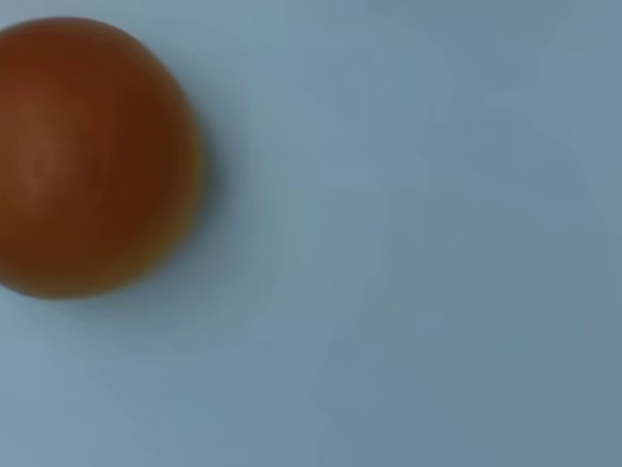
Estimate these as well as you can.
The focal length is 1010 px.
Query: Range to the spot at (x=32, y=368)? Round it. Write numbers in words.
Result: Twenty-six centimetres
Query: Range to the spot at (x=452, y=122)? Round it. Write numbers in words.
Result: Twenty-six centimetres
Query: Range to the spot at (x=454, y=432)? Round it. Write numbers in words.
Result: Twenty-six centimetres
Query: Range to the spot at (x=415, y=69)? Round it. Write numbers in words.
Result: Twenty-six centimetres
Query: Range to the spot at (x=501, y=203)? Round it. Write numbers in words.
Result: Twenty-six centimetres
